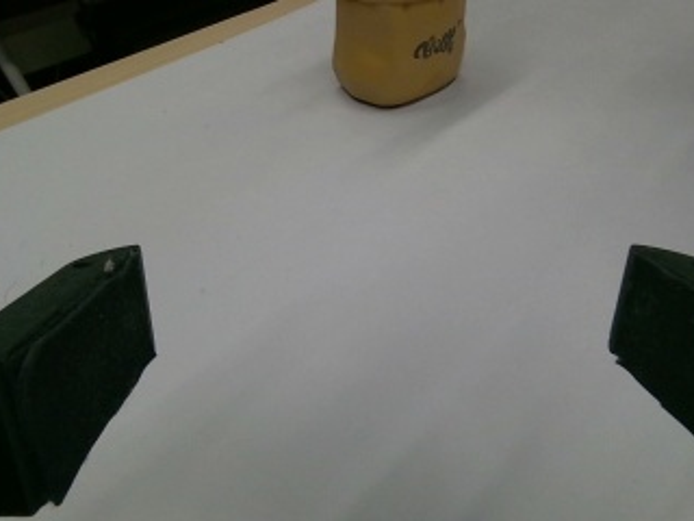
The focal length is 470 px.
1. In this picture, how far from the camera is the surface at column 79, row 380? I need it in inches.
2.8 inches
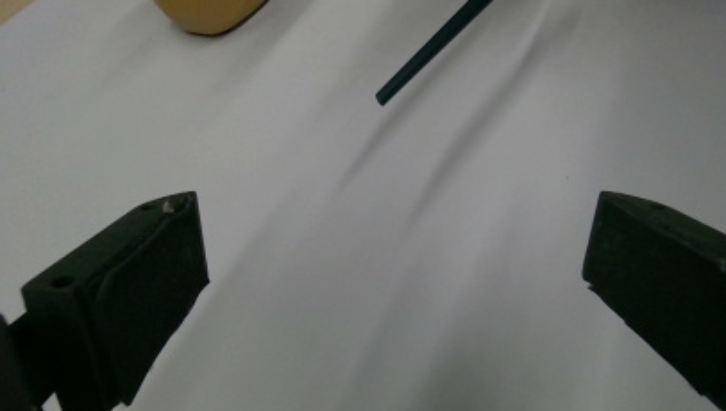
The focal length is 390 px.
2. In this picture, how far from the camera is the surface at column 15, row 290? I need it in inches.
7.1 inches
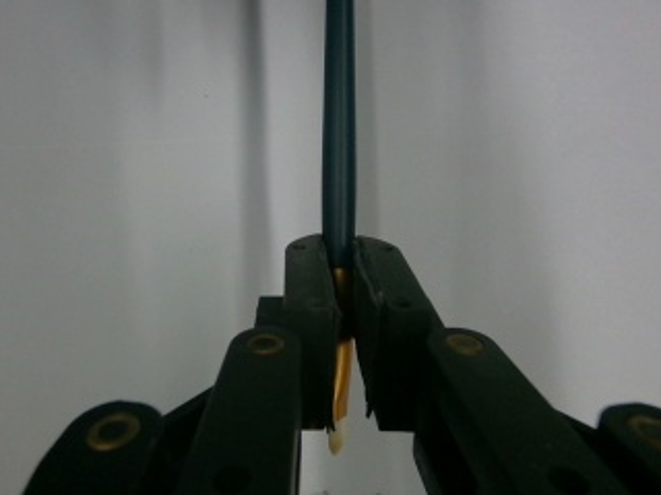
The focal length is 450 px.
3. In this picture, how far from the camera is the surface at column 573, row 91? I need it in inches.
6.5 inches
